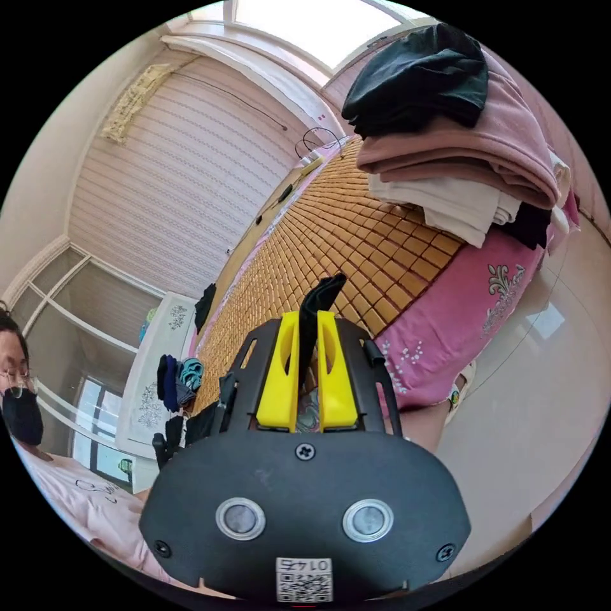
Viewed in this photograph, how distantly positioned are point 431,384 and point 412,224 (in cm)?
25.2

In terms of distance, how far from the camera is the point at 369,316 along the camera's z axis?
25.6cm

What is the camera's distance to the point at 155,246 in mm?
1625

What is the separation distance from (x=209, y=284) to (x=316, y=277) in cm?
217.6

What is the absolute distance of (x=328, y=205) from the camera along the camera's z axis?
0.508 metres

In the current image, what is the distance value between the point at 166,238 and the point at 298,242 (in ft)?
6.722

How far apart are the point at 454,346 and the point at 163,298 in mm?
2627

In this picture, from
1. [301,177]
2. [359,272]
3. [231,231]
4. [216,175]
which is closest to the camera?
[359,272]

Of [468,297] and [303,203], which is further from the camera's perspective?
[303,203]

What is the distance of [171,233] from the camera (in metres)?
1.615

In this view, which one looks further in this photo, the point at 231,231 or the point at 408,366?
the point at 231,231

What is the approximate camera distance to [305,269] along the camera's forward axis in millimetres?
454

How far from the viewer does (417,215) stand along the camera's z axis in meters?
0.240

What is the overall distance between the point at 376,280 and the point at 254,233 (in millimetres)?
1300

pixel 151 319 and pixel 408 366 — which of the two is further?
pixel 151 319

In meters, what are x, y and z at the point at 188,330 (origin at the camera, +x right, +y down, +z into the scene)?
(-1.377, 0.199, 1.805)

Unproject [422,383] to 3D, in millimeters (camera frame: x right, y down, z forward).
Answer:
(159, 97, 206)

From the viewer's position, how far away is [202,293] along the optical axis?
2.183m

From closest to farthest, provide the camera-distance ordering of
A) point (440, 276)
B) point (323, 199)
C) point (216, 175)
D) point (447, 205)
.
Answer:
point (447, 205) < point (440, 276) < point (323, 199) < point (216, 175)

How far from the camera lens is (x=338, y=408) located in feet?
0.205

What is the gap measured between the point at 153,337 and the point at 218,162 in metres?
1.936

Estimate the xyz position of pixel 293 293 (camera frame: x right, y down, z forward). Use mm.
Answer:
(-34, -50, 457)

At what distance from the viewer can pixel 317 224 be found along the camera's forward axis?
51.2 cm
